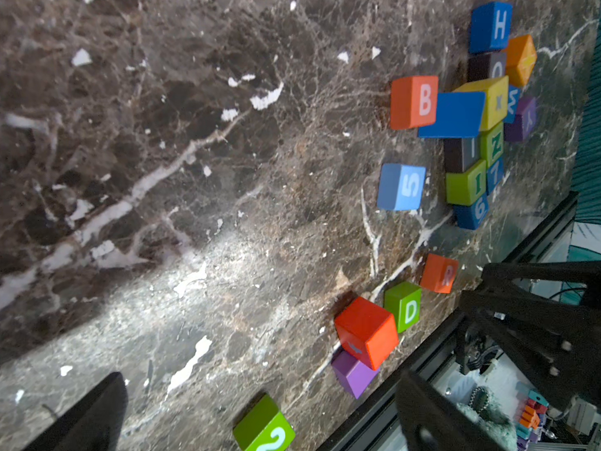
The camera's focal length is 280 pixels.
### fingertips to the orange block at (364, 322), forward component along the tool axis only (inches)? Tell me briefly.
It's 3.2in.

### On which side, left or right, of the fingers is the orange block at (364, 322)? Tell me briefly.
From what I can see, right.

